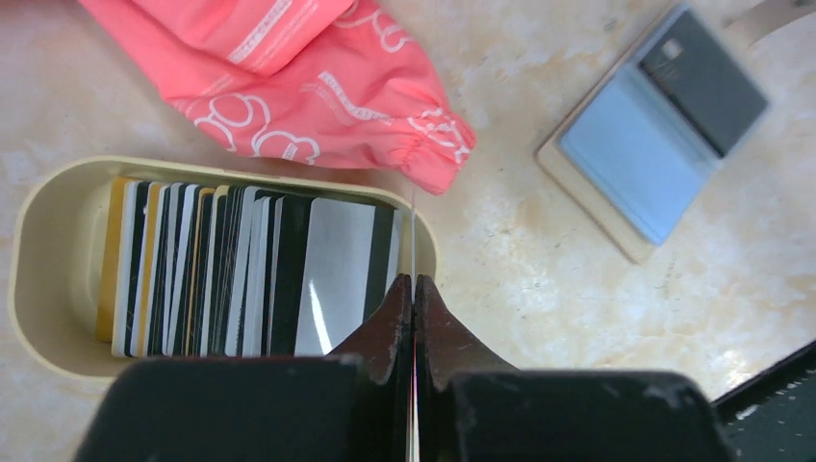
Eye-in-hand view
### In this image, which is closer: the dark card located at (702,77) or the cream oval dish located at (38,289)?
It looks like the cream oval dish is nearer.

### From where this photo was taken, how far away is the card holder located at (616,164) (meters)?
I'd say 0.258 meters.

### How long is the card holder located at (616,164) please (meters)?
Approximately 0.143 meters.

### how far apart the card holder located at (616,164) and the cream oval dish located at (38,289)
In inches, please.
Roughly 12.5 inches in a straight line.

